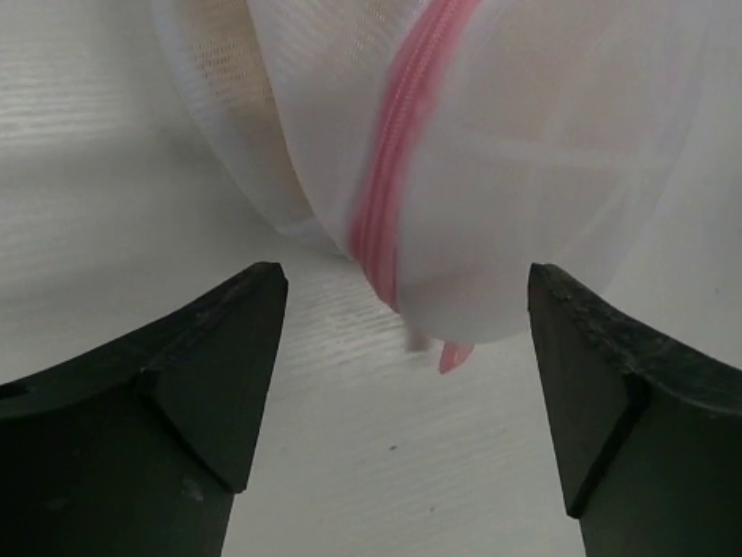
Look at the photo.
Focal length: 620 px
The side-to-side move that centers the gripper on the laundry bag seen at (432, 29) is 0.7 centimeters right.
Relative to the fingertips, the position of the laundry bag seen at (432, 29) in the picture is higher.
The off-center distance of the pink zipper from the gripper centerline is 0.3 centimeters right.
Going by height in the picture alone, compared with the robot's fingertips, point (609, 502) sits lower.
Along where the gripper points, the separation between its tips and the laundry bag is 2.4 centimeters.
